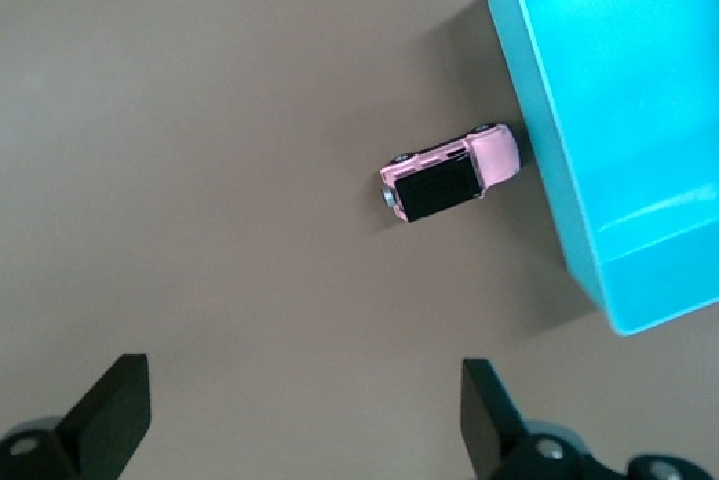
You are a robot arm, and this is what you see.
remaining stroke from fingertips to the turquoise bin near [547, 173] (cm): 33.3
up/down move to align with the turquoise bin (tool frame) (cm; use signs: + is down): -2.3
forward reach from the jaw tips to the pink jeep toy (cm): 31.3
the pink jeep toy side relative to gripper (left/right): right
the turquoise bin sideways correction (cm; positive means left): -20.2
